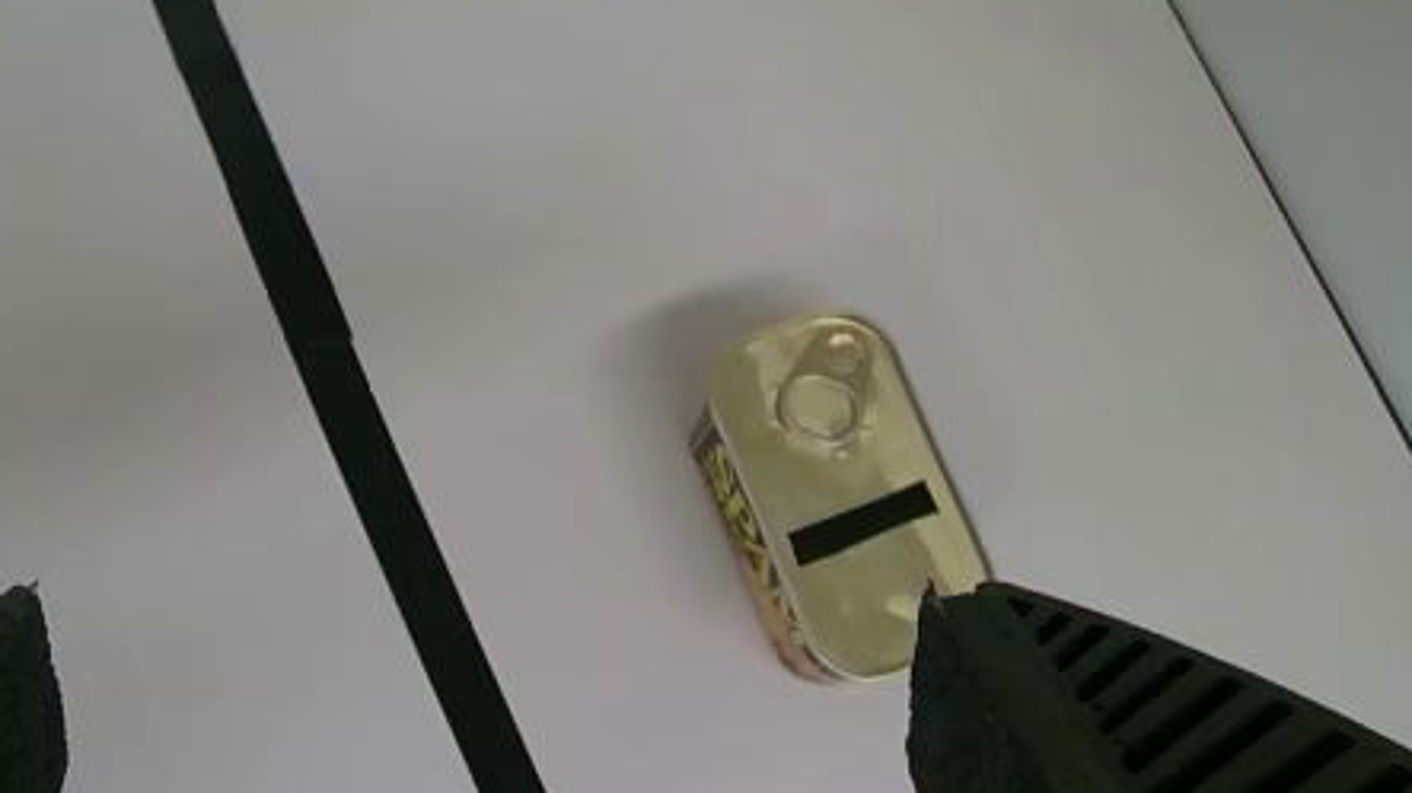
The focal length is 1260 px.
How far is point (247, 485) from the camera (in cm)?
37.9
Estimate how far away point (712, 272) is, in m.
0.40
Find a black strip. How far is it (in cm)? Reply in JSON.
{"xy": [862, 527], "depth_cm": 34.1}
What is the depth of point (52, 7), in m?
0.40
